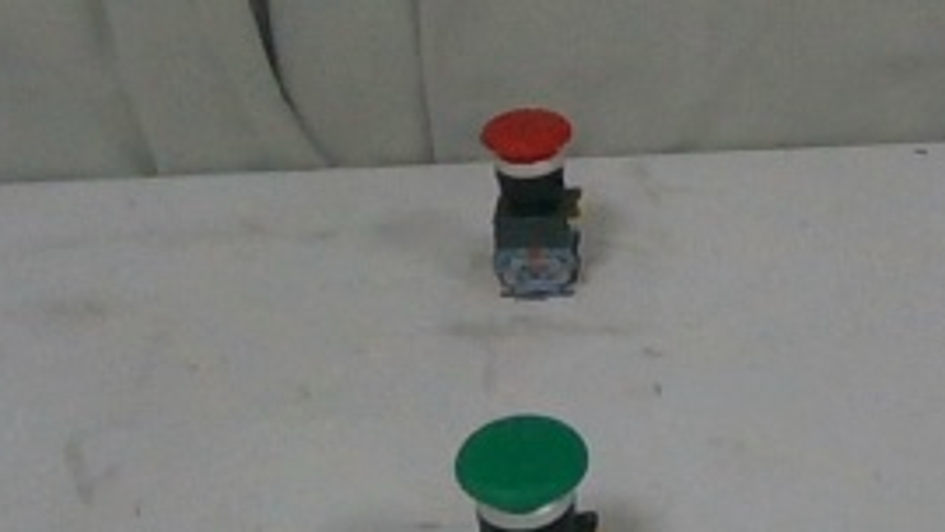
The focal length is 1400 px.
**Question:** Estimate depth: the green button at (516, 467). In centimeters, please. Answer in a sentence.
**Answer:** From the lens, the green button at (516, 467) is about 39.6 centimeters away.

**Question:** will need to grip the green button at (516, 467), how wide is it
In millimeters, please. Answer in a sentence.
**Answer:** The green button at (516, 467) is roughly 37 millimeters across.

